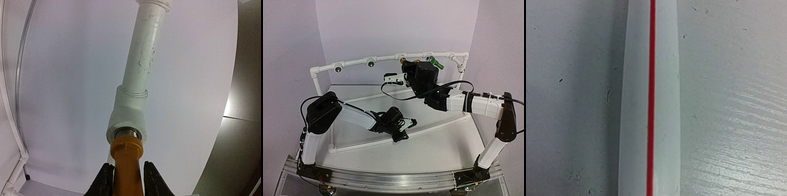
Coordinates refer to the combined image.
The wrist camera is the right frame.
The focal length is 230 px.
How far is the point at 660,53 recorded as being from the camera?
4.47 inches

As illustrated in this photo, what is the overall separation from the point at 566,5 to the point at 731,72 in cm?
10.7

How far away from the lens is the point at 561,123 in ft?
0.350

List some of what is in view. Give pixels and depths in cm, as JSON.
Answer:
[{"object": "white pipe", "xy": [649, 110], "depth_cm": 10.4}]

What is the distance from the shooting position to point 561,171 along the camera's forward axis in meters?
0.100

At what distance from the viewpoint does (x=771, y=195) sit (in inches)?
3.95

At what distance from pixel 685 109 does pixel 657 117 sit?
0.016 meters

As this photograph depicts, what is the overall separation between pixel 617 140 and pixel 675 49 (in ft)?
0.182

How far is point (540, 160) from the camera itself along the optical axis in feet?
0.331

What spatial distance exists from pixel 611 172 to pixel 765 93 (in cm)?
9.1

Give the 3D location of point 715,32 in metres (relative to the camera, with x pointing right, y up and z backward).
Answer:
(0.034, 0.038, -0.125)

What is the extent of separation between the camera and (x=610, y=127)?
0.107 metres

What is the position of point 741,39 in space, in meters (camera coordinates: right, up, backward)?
(0.050, 0.034, -0.124)

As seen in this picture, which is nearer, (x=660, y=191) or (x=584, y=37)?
(x=660, y=191)

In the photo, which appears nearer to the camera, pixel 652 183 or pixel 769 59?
pixel 652 183

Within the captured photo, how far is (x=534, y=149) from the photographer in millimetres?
102

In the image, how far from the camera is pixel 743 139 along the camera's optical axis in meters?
0.108
